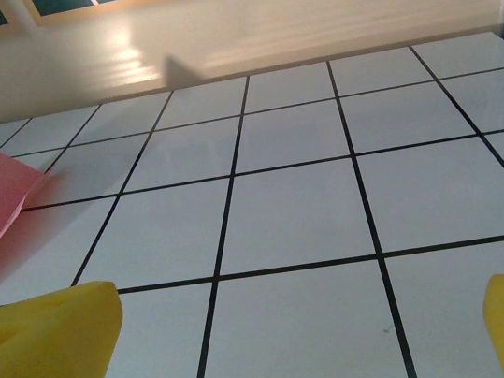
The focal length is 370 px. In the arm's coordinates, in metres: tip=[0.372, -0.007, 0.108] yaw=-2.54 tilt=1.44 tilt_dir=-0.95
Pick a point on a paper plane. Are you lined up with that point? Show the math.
Paper plane: at (7, 196)
Spot straight below the gripper: below the picture
Offset right in the picture ≈ -0.262 m
Offset up in the picture ≈ 0.187 m
Picture right, in the arm's axes = (cos(yaw), sin(yaw)) = (cos(-2.54), sin(-2.54)) = (-0.824, -0.566)
Picture up, in the arm's axes = (-sin(yaw), cos(yaw)) = (0.566, -0.824)
Move = offset right × picture right + offset up × picture up = -0.262 × (-0.824, -0.566) + 0.187 × (0.566, -0.824) = (0.322, -0.006) m
Target = tip + move = (0.372, -0.007) + (0.322, -0.006) = (0.694, -0.013) m
Length of the move = √(0.322² + (-0.006)²) = 0.322 m
Lined up (within 0.02 m)? 0.322 ≥ 0.02, so no
